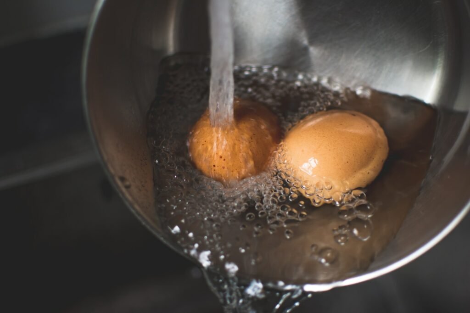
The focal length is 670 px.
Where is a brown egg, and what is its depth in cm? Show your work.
Pixel: (334, 153)
Edge pixels: (280, 168), (386, 138)
Apparent size = √((386 - 280)² + (168 - 138)²) = 110 px
Physical size ≈ 5.4 cm
Distance = focal length × physical size / apparent size = 670 × 5.4 / 110 = 32.9 cm
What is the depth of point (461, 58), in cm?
32.2
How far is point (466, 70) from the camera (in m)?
0.322
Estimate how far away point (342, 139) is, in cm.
32.9
